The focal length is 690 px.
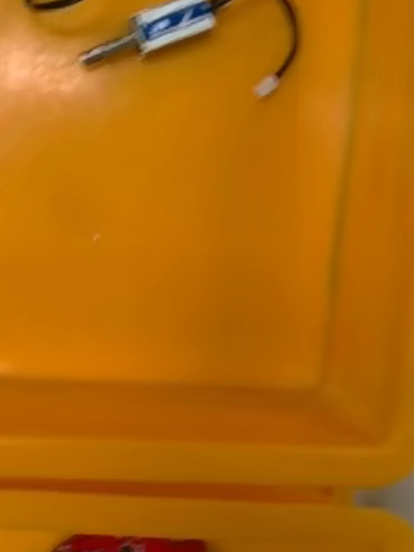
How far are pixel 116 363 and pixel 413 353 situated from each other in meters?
0.122

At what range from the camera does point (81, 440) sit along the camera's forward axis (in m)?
0.232

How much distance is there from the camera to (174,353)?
0.302 meters

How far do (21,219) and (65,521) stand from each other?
124 mm

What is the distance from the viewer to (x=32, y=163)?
282 millimetres

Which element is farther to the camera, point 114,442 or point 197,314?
point 197,314

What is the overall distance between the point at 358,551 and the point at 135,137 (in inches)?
7.60

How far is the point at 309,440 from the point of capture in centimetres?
25.5

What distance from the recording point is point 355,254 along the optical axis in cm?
29.7

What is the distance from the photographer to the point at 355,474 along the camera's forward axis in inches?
9.89

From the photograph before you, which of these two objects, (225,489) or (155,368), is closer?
(225,489)

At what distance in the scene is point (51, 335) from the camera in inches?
11.44

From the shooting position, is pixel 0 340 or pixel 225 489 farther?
pixel 0 340

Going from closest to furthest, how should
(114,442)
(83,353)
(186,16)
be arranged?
(114,442), (186,16), (83,353)

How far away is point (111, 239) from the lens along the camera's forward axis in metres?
0.292

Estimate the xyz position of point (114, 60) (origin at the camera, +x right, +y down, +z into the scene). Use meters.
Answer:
(-0.038, -0.087, 0.285)

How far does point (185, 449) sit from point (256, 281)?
93 millimetres

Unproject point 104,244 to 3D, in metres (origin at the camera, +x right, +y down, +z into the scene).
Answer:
(-0.044, -0.013, 0.291)

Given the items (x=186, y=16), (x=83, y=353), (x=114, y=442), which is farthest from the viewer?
(x=83, y=353)

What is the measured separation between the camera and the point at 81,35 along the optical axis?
28.2 cm

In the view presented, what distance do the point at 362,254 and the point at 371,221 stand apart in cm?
1.5

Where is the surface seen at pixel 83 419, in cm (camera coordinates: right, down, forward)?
(-4.7, 5.4, 25.4)

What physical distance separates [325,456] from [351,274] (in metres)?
0.085
